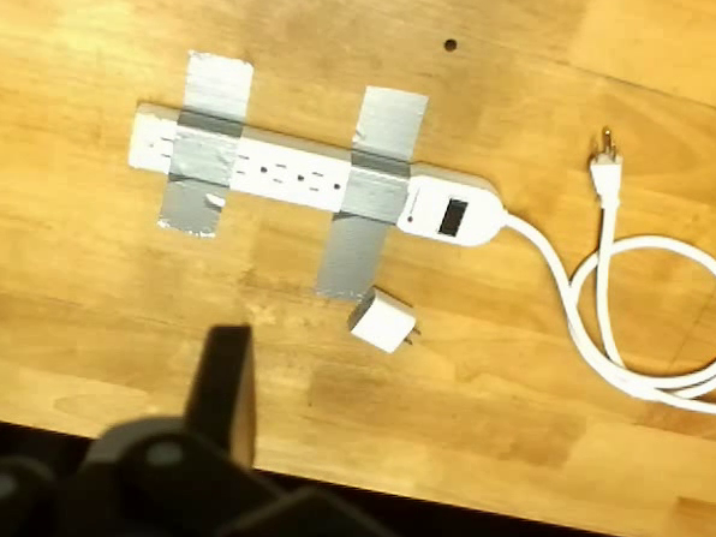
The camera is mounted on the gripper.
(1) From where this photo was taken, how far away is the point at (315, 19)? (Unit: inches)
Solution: Roughly 25.8 inches.
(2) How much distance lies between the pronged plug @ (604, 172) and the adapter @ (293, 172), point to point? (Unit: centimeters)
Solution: Estimated: 24.3 centimeters.
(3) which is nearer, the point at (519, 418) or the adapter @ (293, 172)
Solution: The adapter @ (293, 172) is nearer.
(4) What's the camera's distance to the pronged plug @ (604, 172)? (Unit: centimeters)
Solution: Close to 69.5 centimeters.
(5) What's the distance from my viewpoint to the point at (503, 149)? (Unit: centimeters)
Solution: It's about 70.4 centimeters away.
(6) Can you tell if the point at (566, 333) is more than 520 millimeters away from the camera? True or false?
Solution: True.
